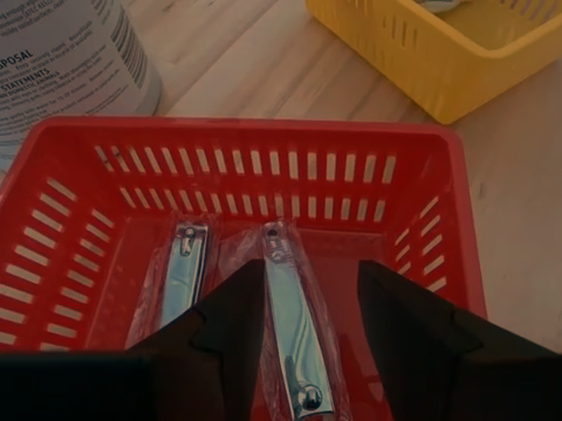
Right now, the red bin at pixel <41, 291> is 99 mm from the gripper tips.
